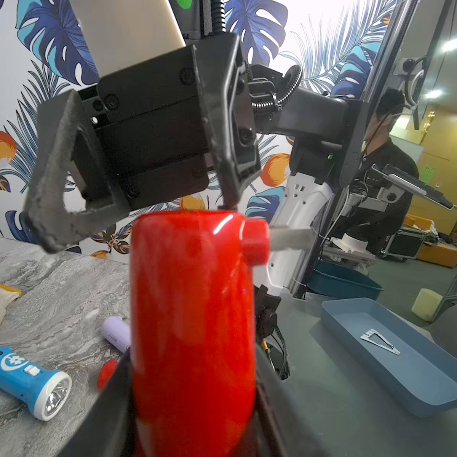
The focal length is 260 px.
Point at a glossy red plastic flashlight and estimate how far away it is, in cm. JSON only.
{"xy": [195, 254], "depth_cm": 6.1}
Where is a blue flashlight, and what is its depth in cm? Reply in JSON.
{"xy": [40, 386], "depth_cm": 30.1}
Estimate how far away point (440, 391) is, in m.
0.497
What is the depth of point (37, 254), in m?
0.614
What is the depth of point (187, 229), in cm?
6.2
